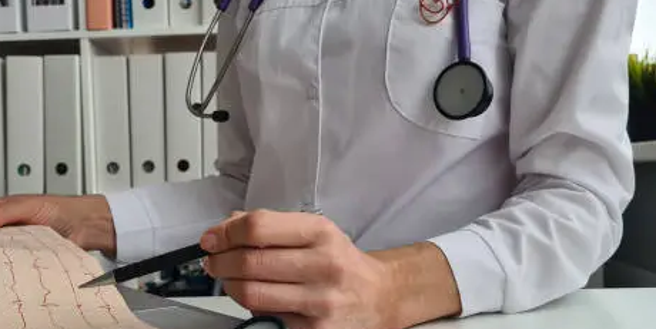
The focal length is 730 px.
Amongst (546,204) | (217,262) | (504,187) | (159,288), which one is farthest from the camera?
(159,288)

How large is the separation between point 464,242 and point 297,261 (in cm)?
18

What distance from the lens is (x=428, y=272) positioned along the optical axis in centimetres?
54

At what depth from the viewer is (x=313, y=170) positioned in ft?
2.57

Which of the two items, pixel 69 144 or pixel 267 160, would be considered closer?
pixel 267 160

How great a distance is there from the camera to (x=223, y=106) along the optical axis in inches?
40.1

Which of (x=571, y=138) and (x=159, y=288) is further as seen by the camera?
(x=159, y=288)

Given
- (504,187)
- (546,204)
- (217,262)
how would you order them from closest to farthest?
1. (217,262)
2. (546,204)
3. (504,187)

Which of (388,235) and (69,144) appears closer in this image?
(388,235)

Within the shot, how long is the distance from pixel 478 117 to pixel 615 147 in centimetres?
14

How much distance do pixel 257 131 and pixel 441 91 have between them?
0.87 feet

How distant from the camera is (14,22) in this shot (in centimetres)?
161

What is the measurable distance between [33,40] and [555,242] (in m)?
1.39

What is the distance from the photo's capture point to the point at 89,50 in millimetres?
1592

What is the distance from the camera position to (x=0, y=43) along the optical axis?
1.69 metres

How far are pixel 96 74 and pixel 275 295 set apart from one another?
4.15 feet

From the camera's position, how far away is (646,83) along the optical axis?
140 centimetres

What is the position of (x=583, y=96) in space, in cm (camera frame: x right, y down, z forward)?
(22, -6, 62)

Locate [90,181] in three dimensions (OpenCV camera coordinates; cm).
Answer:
(-51, 4, 158)

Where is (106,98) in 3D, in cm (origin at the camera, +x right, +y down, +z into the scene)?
(-48, -14, 158)

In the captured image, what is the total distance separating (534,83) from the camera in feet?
2.20

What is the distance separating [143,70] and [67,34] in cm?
20

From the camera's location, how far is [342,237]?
47 centimetres
